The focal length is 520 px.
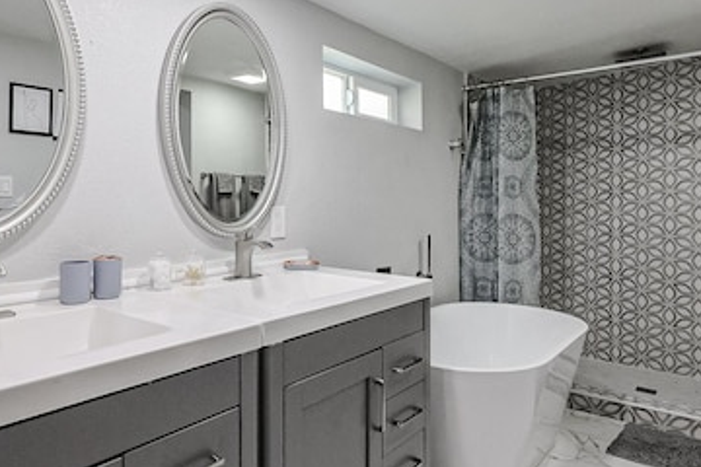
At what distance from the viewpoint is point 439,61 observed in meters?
3.49

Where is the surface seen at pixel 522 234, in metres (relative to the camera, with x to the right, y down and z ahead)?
(1.10, -0.01, 3.60)

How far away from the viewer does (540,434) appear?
8.22ft

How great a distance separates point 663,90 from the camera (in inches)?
150

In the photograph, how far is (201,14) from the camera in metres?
1.80

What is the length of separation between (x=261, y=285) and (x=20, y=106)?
0.97 m

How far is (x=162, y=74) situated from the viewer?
1690 mm

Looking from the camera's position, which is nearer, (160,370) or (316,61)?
(160,370)

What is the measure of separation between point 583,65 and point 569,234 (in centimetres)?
125

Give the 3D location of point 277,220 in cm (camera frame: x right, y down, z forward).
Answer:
(-32, -6, 217)

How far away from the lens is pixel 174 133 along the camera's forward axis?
1725 millimetres

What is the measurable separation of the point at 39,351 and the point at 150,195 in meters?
0.62

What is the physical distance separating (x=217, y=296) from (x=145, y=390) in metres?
0.64

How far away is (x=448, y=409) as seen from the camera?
225cm

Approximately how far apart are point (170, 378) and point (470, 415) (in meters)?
1.55

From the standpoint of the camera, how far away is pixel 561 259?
4233mm

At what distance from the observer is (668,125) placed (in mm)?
3809

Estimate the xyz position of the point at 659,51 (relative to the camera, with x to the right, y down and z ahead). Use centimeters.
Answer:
(190, -116, 345)

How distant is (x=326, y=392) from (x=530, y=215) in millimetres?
2584

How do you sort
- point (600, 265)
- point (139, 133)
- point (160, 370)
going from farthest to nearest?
1. point (600, 265)
2. point (139, 133)
3. point (160, 370)

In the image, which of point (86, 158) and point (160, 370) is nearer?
point (160, 370)

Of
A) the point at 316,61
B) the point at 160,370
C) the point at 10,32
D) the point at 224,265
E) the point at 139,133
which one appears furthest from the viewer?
the point at 316,61

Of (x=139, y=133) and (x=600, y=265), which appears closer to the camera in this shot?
(x=139, y=133)
